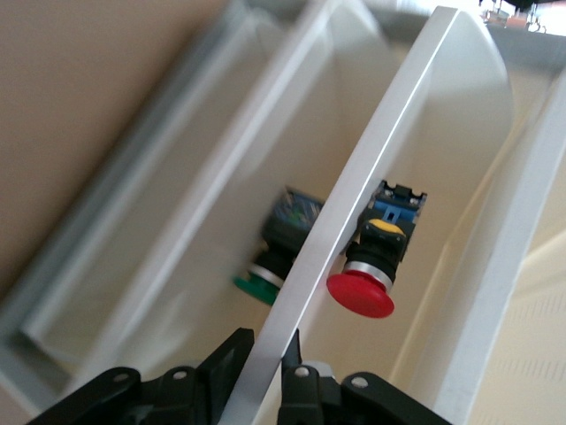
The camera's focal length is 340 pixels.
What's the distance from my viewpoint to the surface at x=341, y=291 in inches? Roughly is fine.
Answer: 7 inches
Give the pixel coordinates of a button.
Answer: x=367, y=275
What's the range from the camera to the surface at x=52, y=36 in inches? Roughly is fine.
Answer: 6 inches
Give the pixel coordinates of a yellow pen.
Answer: Can't see any yellow pen
